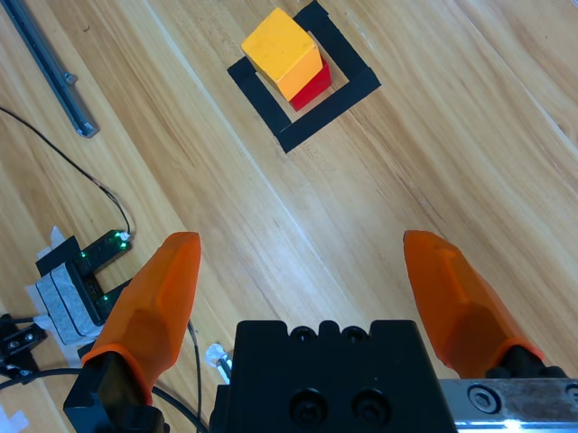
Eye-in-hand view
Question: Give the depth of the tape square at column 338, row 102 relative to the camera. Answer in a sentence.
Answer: The z-distance from the camera to the tape square at column 338, row 102 is 31.3 centimeters.

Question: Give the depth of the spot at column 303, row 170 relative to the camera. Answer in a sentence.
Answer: The z-distance from the camera to the spot at column 303, row 170 is 31.8 centimeters.

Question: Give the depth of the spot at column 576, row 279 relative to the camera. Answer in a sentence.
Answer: The z-distance from the camera to the spot at column 576, row 279 is 27.1 centimeters.

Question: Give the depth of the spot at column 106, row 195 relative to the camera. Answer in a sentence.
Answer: The z-distance from the camera to the spot at column 106, row 195 is 35.8 centimeters.

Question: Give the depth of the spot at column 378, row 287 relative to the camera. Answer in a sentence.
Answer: The z-distance from the camera to the spot at column 378, row 287 is 30.2 centimeters.

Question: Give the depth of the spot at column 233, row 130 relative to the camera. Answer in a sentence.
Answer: The z-distance from the camera to the spot at column 233, row 130 is 33.2 centimeters.

